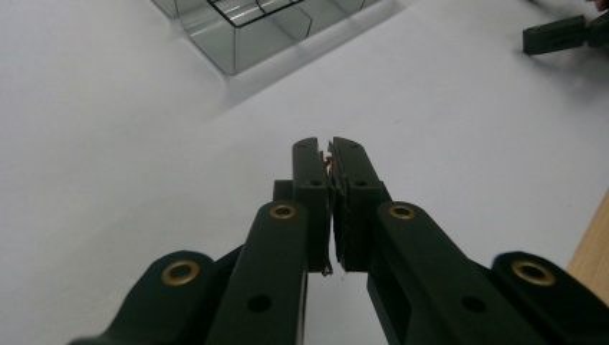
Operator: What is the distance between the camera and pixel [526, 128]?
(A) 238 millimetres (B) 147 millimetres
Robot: A
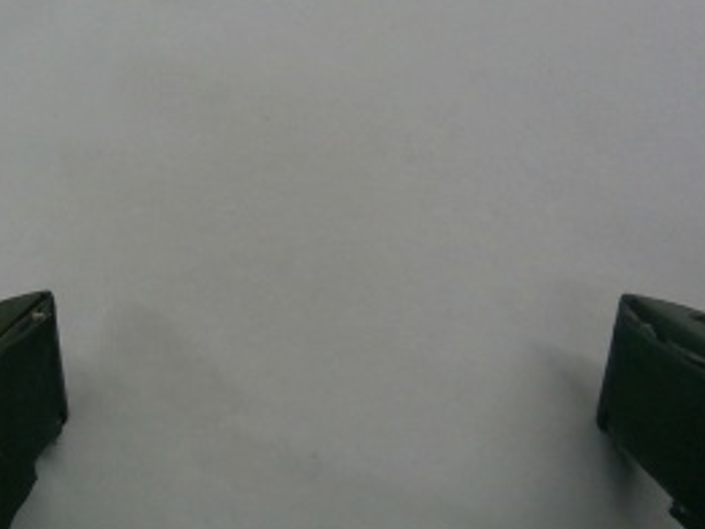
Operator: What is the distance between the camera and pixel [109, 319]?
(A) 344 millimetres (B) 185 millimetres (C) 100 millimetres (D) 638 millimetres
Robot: C
